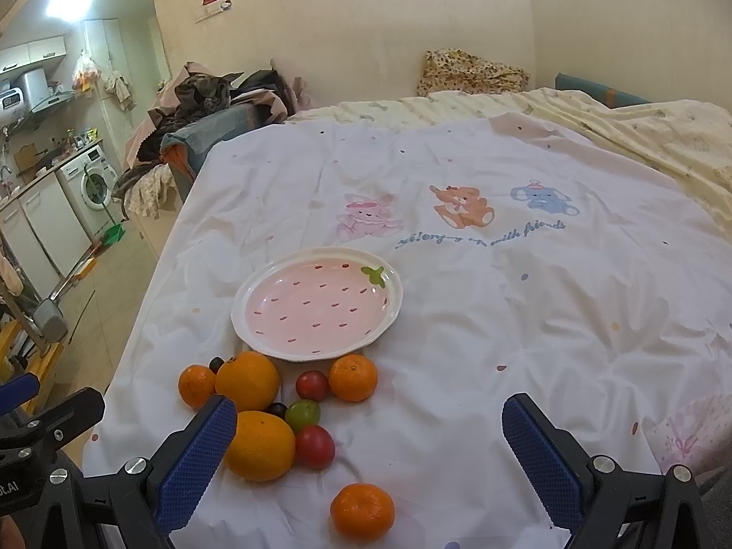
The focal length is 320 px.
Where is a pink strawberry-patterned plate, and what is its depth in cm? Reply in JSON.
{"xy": [322, 303], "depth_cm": 39.7}
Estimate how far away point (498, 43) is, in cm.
125.3
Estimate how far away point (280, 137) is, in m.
0.801
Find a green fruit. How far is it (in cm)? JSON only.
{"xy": [305, 411], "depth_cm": 26.5}
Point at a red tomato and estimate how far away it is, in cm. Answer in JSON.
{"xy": [314, 442], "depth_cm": 23.5}
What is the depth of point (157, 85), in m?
2.391
